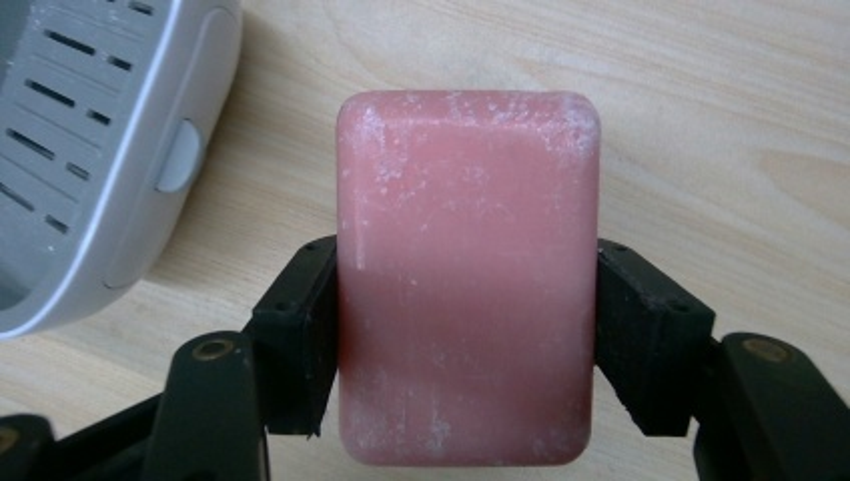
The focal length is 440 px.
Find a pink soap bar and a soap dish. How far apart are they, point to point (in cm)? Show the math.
Pink soap bar: pixel (468, 173), depth ≈ 7.6 cm
Soap dish: pixel (119, 65), depth ≈ 12.4 cm
Offset across the image ≈ 10.3 cm
Depth offset = 12.4 − 7.6 = 4.8 cm
Total distance = √(offset across the image² + depth offset²) = √(10.3² + 4.8²) = 11.4 cm
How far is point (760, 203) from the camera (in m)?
0.14
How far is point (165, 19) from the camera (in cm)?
9.9
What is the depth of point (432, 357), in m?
0.08
